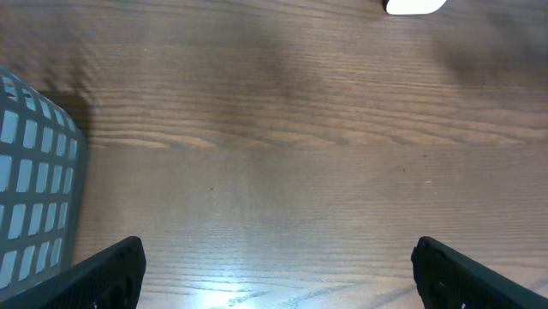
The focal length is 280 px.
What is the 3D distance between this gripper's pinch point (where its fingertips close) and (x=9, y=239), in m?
0.237

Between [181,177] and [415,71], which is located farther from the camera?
[415,71]

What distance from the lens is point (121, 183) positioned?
1.154 ft

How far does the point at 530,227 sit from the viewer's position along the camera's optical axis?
388 mm

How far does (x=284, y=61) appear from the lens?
15.64 inches

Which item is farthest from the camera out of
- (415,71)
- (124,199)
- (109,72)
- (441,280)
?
(415,71)

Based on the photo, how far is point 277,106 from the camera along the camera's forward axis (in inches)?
15.18

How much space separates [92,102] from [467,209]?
530 mm

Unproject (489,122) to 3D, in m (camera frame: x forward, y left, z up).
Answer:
(0.409, -0.316, 0.050)

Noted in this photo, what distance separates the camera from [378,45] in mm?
415

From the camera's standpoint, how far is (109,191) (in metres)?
0.349

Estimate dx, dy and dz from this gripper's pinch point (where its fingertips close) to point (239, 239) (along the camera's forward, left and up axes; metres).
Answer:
(0.258, 0.047, -0.072)

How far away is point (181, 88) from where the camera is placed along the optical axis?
0.378 metres

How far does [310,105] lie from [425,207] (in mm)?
212

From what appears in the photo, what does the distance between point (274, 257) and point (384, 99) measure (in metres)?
0.268

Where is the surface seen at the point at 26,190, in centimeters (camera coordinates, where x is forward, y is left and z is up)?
(22.9, 20.8, -2.9)

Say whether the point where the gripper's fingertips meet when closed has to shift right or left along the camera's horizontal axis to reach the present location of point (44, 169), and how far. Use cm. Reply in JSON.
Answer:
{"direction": "left", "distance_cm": 21.1}

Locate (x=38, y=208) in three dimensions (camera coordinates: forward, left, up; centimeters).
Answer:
(24.6, 21.3, -4.7)

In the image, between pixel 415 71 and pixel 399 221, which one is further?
pixel 415 71

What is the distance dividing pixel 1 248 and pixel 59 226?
8.3cm

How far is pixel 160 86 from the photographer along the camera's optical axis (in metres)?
0.377

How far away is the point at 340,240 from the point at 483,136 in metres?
0.264

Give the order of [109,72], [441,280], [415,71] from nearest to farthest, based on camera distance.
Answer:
[441,280] < [109,72] < [415,71]

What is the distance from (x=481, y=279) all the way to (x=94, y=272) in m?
0.095

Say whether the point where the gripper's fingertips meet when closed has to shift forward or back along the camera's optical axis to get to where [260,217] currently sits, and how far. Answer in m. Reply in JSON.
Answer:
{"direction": "forward", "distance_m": 0.264}

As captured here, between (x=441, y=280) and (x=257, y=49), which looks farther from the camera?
(x=257, y=49)

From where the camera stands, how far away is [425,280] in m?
0.088
